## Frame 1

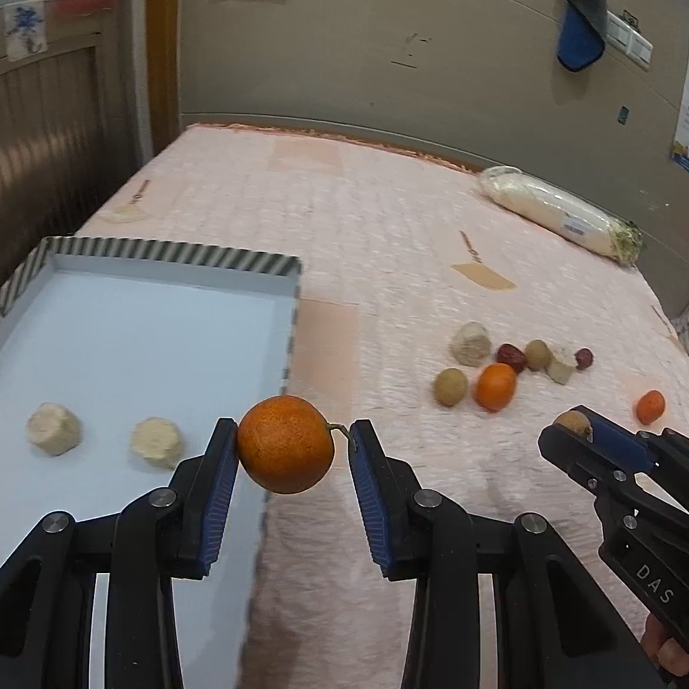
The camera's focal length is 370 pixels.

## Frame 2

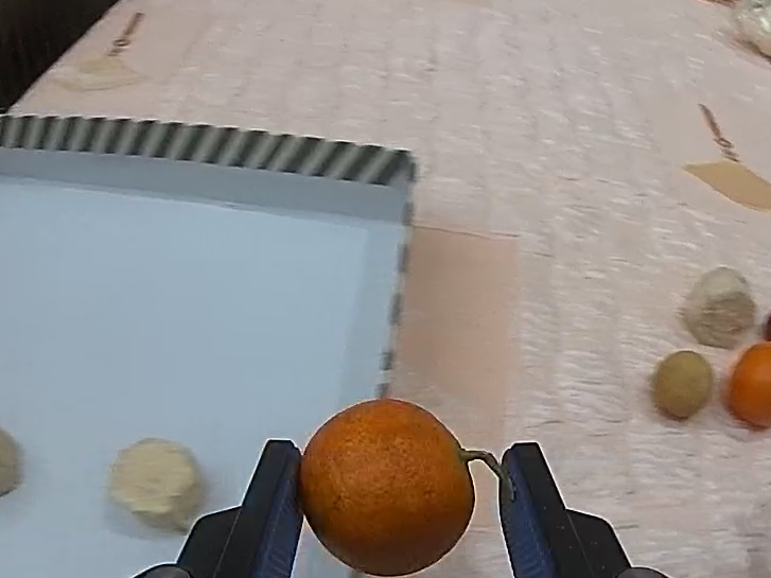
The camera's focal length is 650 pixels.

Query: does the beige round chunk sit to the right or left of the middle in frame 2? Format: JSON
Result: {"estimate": "left"}
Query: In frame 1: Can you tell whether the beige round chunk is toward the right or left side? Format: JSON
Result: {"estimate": "left"}
